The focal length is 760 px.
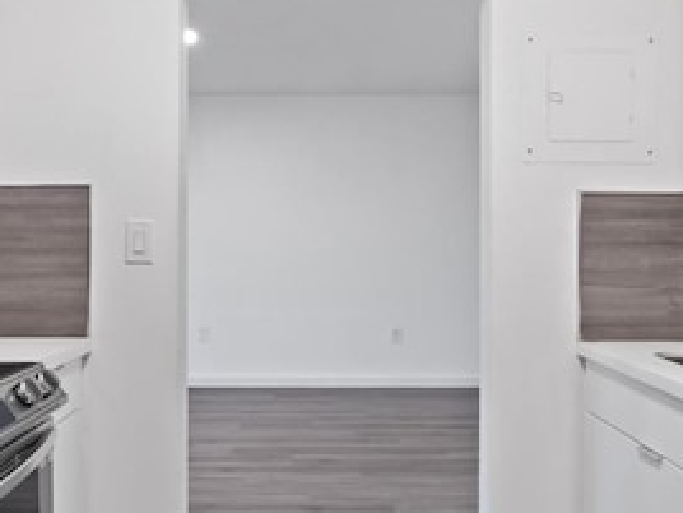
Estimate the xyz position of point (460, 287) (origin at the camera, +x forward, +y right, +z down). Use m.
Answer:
(6.41, 0.98, 0.25)

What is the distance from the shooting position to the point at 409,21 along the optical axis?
14.8 ft

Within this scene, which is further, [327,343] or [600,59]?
[327,343]

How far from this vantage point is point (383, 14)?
435 centimetres

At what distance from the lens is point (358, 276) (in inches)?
252

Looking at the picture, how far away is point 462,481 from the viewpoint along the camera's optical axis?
388 cm

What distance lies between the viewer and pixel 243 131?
20.8ft

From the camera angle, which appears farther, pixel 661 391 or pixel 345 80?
pixel 345 80

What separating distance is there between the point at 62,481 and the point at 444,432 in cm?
318

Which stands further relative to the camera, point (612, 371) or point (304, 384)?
point (304, 384)

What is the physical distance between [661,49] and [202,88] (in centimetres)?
446

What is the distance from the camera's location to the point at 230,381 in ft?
20.8

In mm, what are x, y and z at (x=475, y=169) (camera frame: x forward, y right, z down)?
(6331, 1099, -720)

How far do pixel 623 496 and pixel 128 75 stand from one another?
1793mm

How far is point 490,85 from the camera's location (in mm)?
2305

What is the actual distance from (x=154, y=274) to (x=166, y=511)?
0.70m

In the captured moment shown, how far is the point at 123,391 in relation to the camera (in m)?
2.27

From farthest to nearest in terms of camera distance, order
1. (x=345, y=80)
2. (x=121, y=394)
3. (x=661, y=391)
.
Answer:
1. (x=345, y=80)
2. (x=121, y=394)
3. (x=661, y=391)

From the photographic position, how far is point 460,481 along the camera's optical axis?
3.88 m

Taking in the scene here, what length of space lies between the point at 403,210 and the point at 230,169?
1.49 m

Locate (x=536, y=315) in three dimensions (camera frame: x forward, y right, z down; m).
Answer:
(2.33, 0.59, 0.18)

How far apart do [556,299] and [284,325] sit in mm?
4219

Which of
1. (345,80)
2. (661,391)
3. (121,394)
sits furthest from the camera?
(345,80)
